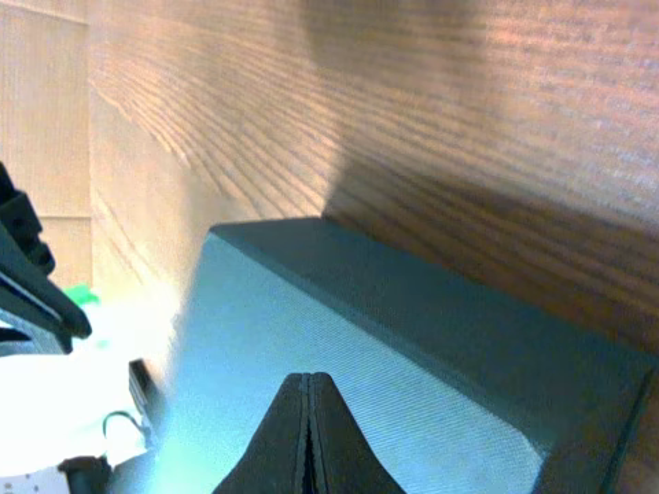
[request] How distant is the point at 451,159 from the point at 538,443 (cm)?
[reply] 14
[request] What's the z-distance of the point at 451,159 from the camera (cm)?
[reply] 22
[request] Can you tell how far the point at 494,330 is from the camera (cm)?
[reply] 18
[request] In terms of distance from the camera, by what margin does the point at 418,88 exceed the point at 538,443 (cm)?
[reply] 11
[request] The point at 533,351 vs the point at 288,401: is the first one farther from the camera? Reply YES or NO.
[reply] YES
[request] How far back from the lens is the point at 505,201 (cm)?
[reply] 20
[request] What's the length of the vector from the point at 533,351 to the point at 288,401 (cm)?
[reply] 11
